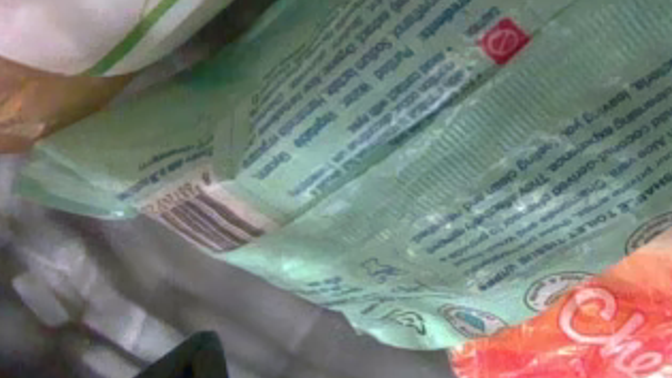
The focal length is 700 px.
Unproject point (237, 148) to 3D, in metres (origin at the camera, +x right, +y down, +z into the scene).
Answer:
(-0.014, -0.006, 0.105)

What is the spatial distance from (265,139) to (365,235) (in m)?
0.02

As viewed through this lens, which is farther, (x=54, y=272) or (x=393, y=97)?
(x=54, y=272)

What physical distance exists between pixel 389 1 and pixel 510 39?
17mm

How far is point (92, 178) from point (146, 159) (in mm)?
11

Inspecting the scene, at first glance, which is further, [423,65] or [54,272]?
[54,272]

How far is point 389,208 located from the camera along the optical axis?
10.2 cm

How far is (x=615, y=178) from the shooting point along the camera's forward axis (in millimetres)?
91

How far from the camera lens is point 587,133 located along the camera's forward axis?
0.287 feet

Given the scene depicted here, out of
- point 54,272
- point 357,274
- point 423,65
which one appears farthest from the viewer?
point 54,272

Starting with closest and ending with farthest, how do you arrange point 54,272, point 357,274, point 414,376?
point 357,274 → point 414,376 → point 54,272

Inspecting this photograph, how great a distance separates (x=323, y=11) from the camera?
0.319ft

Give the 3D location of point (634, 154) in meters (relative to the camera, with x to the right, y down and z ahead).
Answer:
(0.040, -0.004, 0.088)

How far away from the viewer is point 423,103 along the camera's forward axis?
3.58 inches

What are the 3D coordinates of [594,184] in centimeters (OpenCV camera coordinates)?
(3.6, 0.0, 9.2)

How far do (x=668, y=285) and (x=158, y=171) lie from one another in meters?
0.08

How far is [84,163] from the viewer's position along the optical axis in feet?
0.39

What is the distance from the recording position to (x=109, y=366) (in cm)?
20.7

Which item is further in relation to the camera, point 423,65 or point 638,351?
point 638,351

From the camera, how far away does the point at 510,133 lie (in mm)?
90

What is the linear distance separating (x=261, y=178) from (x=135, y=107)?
2.9 cm

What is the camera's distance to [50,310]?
204mm
